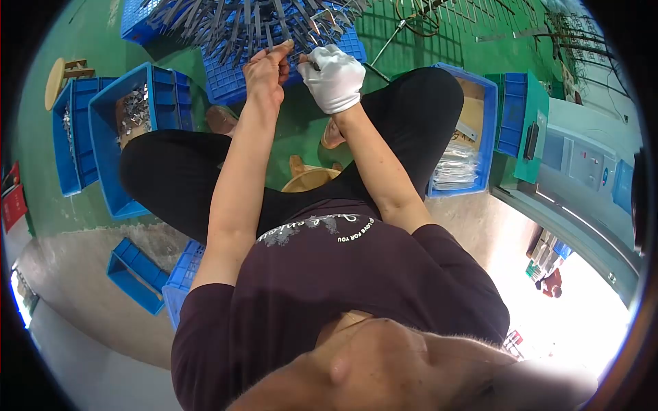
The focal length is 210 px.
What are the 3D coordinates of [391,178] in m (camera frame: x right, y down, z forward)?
(0.109, -0.038, 0.342)

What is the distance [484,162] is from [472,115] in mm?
186

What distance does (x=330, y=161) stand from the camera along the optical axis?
78.3 centimetres

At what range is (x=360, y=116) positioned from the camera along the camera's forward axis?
0.33 metres

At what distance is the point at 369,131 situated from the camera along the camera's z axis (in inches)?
13.19

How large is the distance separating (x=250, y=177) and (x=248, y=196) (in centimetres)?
2.8

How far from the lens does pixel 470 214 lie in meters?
1.08

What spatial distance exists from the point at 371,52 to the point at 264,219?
70.2cm

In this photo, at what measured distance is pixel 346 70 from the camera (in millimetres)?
259

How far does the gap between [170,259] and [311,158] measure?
2.921ft

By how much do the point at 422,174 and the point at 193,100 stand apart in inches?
30.68

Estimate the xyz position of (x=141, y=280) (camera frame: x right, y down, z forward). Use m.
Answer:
(-1.022, 0.438, 0.766)

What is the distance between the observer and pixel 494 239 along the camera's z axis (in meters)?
1.33

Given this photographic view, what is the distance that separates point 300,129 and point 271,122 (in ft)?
1.45

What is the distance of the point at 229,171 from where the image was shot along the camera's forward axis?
0.931ft

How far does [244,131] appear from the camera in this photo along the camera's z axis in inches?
10.79

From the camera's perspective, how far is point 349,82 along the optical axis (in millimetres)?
281

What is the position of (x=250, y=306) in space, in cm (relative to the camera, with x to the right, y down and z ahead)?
(-7.2, 10.0, 17.6)
